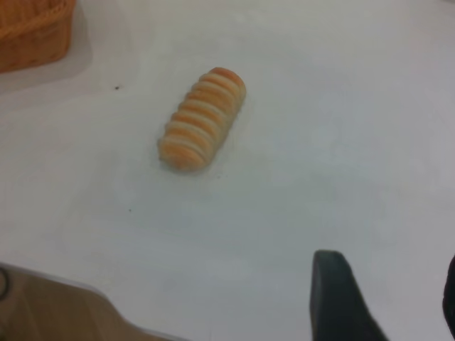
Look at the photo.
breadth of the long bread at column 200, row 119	2.5 inches
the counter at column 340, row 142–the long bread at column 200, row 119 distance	7.0 inches
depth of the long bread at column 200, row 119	18.8 inches
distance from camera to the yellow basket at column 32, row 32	19.1 inches
